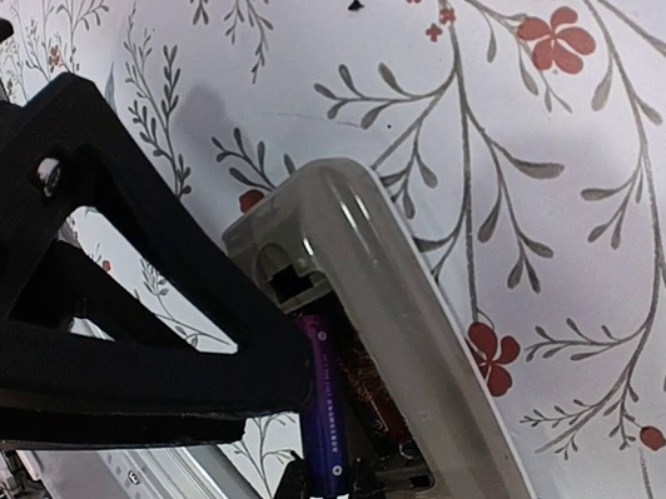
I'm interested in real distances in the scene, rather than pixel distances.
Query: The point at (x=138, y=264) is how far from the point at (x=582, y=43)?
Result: 170 millimetres
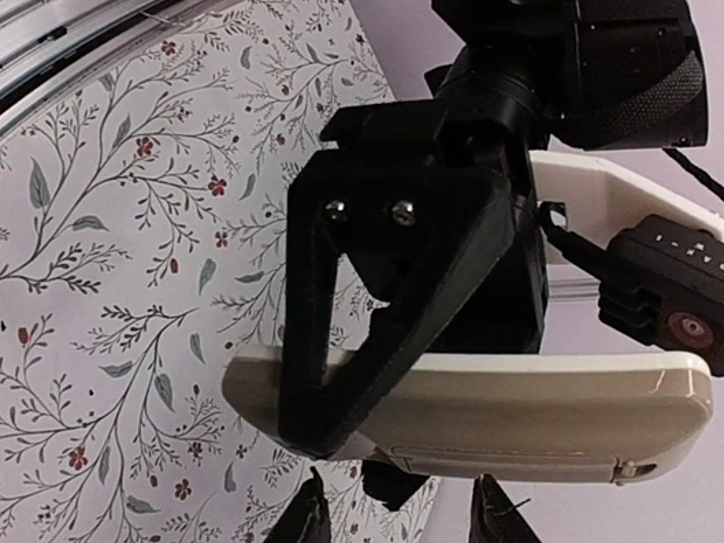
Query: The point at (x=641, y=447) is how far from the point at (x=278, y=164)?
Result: 416 millimetres
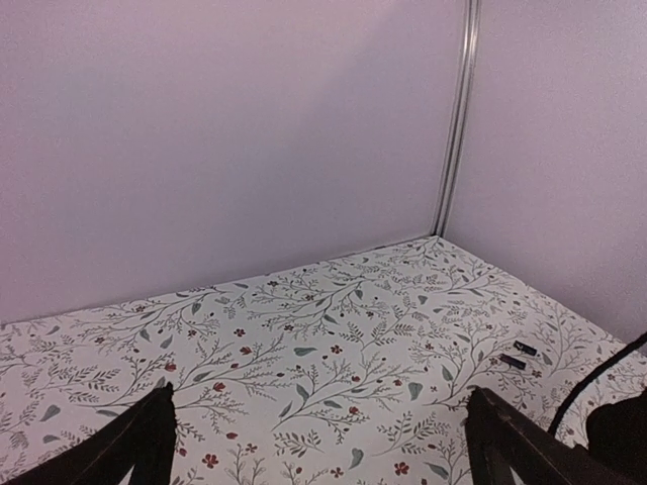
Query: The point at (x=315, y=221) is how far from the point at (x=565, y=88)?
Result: 626 millimetres
